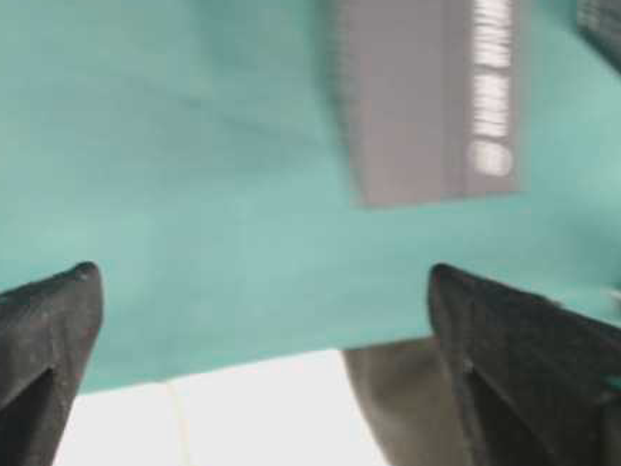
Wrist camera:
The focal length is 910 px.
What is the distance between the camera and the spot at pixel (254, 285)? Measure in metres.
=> About 0.407 metres.
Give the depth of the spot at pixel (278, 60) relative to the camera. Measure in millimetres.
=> About 352 millimetres.
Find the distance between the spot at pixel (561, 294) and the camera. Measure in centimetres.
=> About 43.5 centimetres.
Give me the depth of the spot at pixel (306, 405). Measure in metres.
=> About 0.449 metres.
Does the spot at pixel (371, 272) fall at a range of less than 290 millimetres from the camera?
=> No.
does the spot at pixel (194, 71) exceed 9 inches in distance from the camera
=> Yes.
